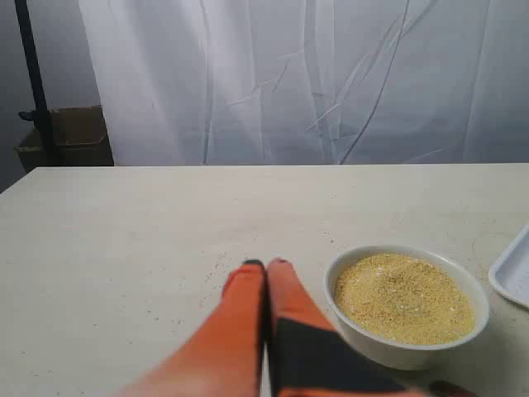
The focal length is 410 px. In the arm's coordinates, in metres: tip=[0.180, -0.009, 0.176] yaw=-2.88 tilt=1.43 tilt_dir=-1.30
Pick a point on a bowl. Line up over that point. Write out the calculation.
Bowl: at (390, 353)
Spot straight below the gripper: below the image
Offset right in the image ≈ 0.090 m
Offset up in the image ≈ 0.117 m
Image right, in the arm's axes = (cos(yaw), sin(yaw)) = (cos(-2.88), sin(-2.88)) = (-0.966, -0.259)
Image up, in the arm's axes = (-sin(yaw), cos(yaw)) = (0.259, -0.966)
Move = offset right × image right + offset up × image up = 0.090 × (-0.966, -0.259) + 0.117 × (0.259, -0.966) = (-0.057, -0.136) m
Goal = tip + move = (0.180, -0.009) + (-0.057, -0.136) = (0.123, -0.145) m
Distance to move = √((-0.057)² + (-0.136)²) = 0.147 m
Lined up to begin with (within 0.02 m)? 0.147 ≥ 0.02, so no
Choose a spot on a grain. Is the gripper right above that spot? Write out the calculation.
Grain: at (395, 295)
Spot straight below the gripper: below the image
Offset right in the image ≈ 0.108 m
Offset up in the image ≈ 0.168 m
Image right, in the arm's axes = (cos(yaw), sin(yaw)) = (cos(-2.88), sin(-2.88)) = (-0.966, -0.259)
Image up, in the arm's axes = (-sin(yaw), cos(yaw)) = (0.259, -0.966)
Move = offset right × image right + offset up × image up = 0.108 × (-0.966, -0.259) + 0.168 × (0.259, -0.966) = (-0.061, -0.190) m
Goal = tip + move = (0.180, -0.009) + (-0.061, -0.190) = (0.119, -0.199) m
Distance to move = √((-0.061)² + (-0.190)²) = 0.200 m
Lined up (within 0.02 m)? 0.200 ≥ 0.02, so no
